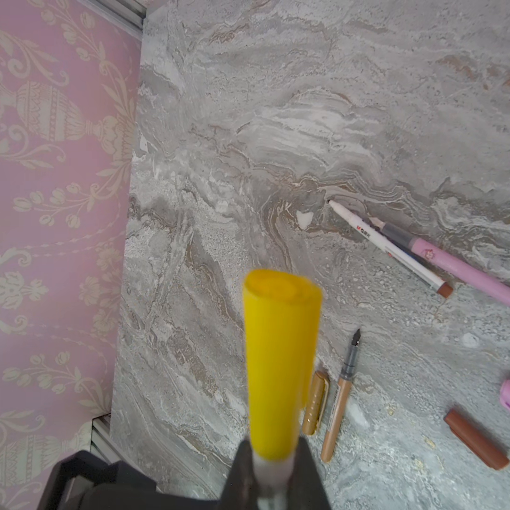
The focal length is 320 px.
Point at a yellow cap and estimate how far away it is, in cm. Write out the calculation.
Position in the image: (274, 421)
Edge pixels: (246, 362), (311, 370)
Apparent size = √((311 - 246)² + (370 - 362)²) = 65 px
Physical size ≈ 1.2 cm
Distance from the camera = focal length × physical size / apparent size = 320 × 1.2 / 65 = 5.9 cm
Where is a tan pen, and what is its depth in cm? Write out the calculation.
Position in the image: (347, 375)
Edge pixels: (325, 462), (357, 330)
Apparent size = √((357 - 325)² + (462 - 330)²) = 136 px
Physical size ≈ 12.2 cm
Distance from the camera = focal length × physical size / apparent size = 320 × 12.2 / 136 = 28.7 cm
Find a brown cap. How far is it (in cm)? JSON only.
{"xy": [481, 446], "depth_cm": 22.0}
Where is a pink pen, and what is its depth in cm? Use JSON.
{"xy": [413, 244], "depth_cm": 25.4}
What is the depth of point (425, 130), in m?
0.258
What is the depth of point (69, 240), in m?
0.566
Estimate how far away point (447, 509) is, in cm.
24.1
